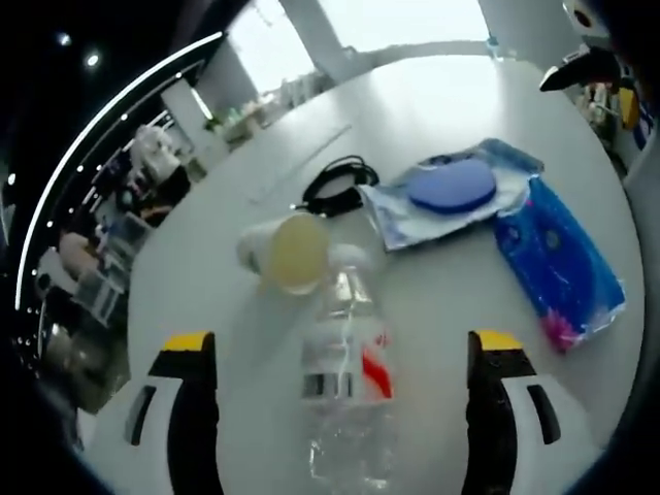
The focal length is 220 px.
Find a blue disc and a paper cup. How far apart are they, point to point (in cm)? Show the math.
Blue disc: pixel (459, 186), depth ≈ 19.8 cm
Paper cup: pixel (285, 250), depth ≈ 17.0 cm
Gap in the image plane ≈ 17.9 cm
Depth gap = 19.8 - 17.0 = 2.8 cm
Total distance = √(gap in the image plane² + depth gap²) = √(17.9² + 2.8²) = 18.1 cm
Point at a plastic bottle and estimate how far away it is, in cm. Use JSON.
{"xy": [347, 366], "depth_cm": 9.5}
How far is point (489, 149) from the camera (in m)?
0.215
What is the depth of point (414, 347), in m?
0.134
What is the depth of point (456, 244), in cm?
17.2
